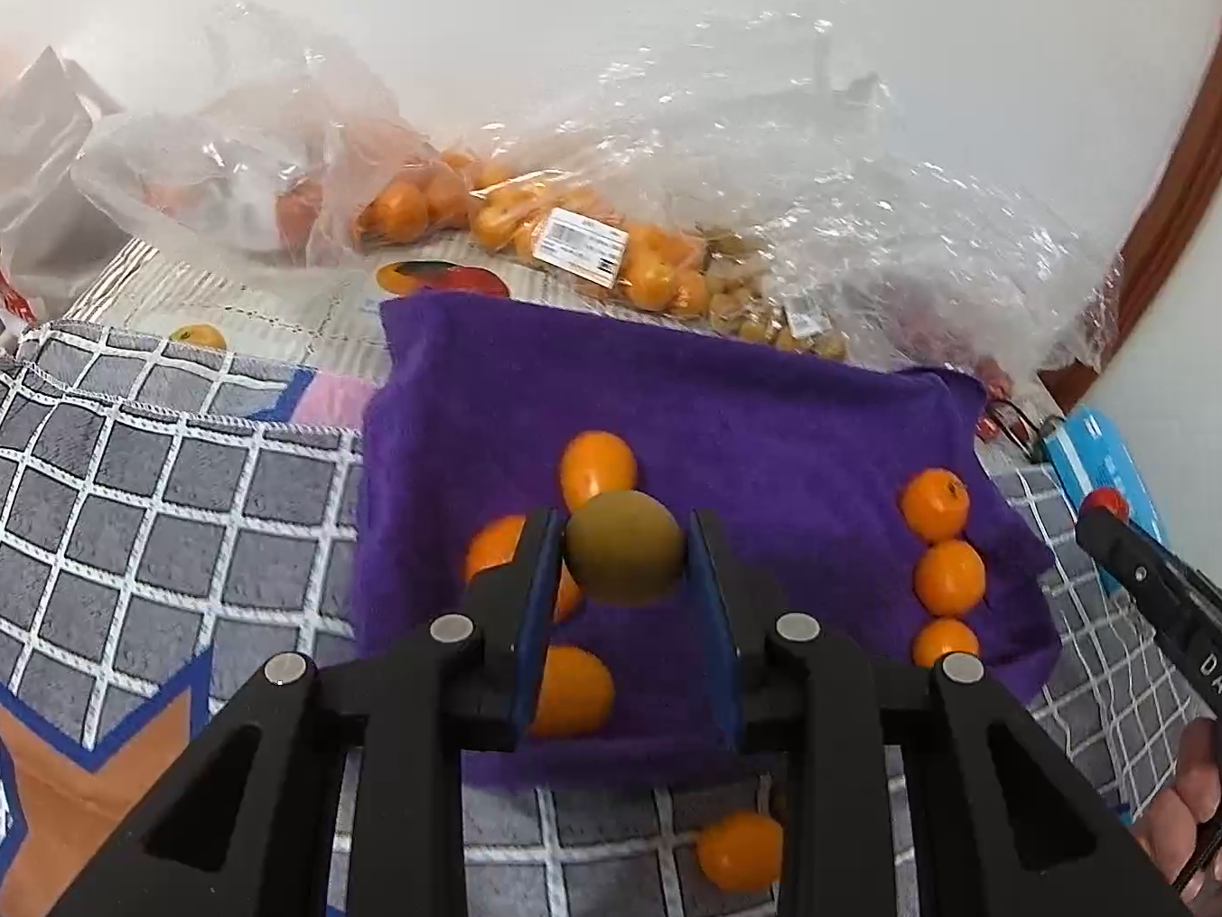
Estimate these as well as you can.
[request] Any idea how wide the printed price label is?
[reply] 3.8 cm
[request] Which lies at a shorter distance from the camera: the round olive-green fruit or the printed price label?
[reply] The round olive-green fruit
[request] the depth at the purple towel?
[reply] 31.9 cm
